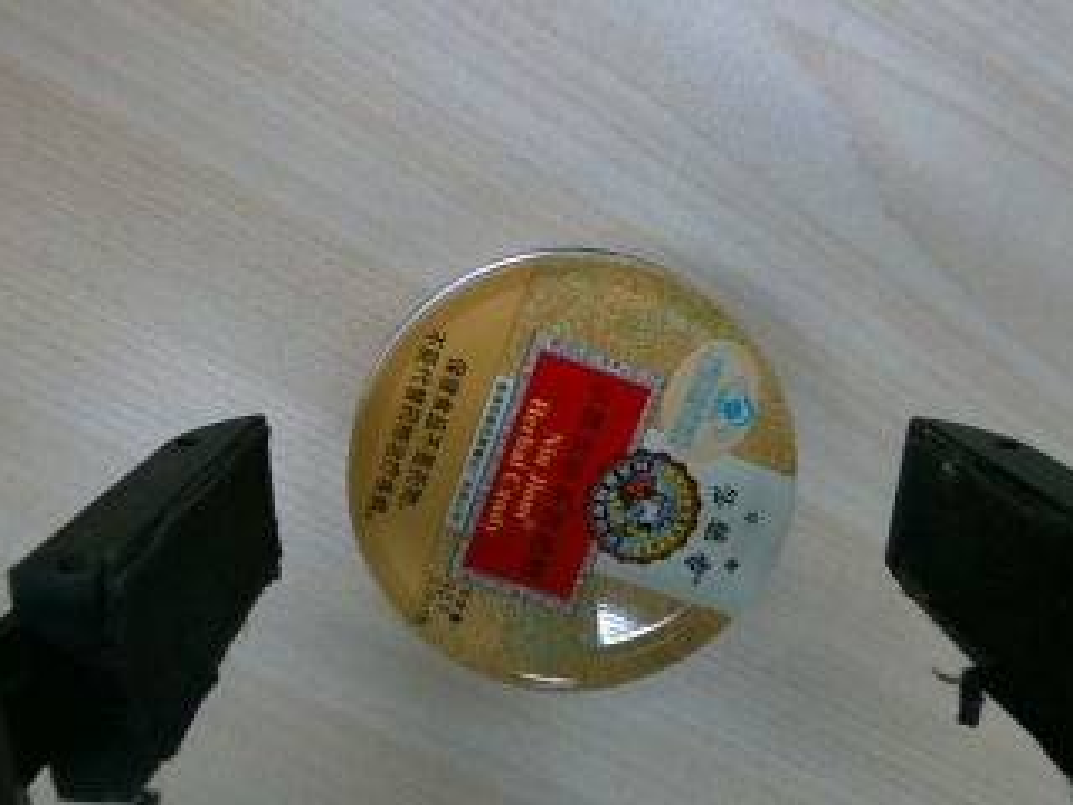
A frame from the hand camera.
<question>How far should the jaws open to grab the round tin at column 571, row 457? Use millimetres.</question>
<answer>69 mm.</answer>
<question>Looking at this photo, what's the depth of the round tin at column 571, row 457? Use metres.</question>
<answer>0.112 m.</answer>
